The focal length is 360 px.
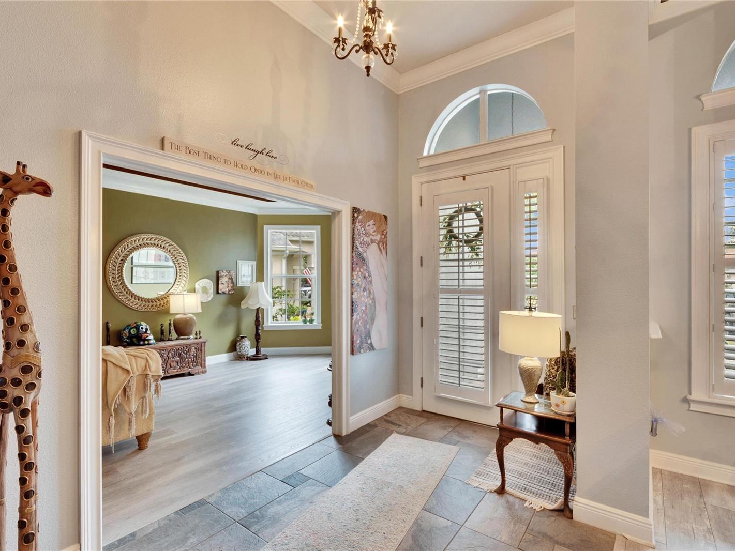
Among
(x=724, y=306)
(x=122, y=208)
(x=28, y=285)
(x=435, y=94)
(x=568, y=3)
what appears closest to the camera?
(x=28, y=285)

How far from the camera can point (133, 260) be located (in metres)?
5.50

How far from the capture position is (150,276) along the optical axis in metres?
5.68

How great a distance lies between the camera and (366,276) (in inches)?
137

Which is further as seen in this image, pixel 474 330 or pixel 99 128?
pixel 474 330

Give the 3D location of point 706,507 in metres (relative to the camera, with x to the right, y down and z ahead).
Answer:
(2.06, 1.41, 2.15)

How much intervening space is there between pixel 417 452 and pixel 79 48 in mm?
3317

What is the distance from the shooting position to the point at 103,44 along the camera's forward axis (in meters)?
1.82

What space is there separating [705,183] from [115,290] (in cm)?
672

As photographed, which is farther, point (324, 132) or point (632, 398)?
point (324, 132)

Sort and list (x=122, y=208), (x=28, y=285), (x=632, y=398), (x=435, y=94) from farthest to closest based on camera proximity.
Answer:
(x=122, y=208), (x=435, y=94), (x=632, y=398), (x=28, y=285)

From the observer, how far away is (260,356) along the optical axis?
21.8 ft

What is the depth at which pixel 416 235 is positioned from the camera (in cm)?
381

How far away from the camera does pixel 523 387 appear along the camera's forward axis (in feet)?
10.5

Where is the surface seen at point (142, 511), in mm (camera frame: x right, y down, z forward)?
(-1351, 1423, 2162)

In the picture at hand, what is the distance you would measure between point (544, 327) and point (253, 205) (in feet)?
19.6

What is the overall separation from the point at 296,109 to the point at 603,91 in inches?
82.1

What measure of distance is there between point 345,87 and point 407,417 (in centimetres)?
327

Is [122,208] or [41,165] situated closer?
[41,165]

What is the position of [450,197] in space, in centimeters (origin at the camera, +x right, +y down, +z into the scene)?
(84, -79, 360)

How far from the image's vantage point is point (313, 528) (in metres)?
2.01

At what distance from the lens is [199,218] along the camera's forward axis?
6296mm

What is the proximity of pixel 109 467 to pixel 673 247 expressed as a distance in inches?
177
